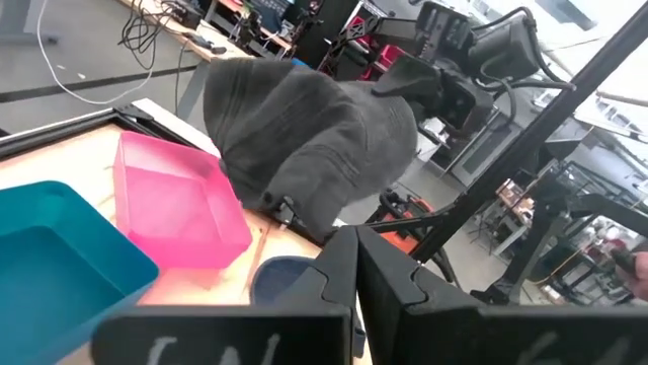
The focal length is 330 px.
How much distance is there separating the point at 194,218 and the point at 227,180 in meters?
0.093

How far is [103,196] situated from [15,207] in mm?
140

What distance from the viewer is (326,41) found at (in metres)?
4.429

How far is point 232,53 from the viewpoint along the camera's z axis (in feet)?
6.732

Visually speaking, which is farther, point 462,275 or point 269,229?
point 462,275

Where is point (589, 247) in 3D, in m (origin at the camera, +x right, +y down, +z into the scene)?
(4.098, 0.971, 5.045)

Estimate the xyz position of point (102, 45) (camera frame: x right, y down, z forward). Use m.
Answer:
(-2.013, -1.260, 2.912)

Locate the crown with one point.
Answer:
[294, 116]

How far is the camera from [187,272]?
500 mm

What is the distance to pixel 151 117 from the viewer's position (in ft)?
2.424

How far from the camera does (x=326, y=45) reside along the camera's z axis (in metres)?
4.454

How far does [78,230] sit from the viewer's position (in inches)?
16.38

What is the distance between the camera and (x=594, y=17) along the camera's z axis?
3601mm

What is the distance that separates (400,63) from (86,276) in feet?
1.515

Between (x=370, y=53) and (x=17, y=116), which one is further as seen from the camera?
(x=17, y=116)

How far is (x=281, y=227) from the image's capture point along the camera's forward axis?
2.447ft

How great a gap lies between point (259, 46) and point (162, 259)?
4365 mm

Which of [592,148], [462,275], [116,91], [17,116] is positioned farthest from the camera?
[592,148]
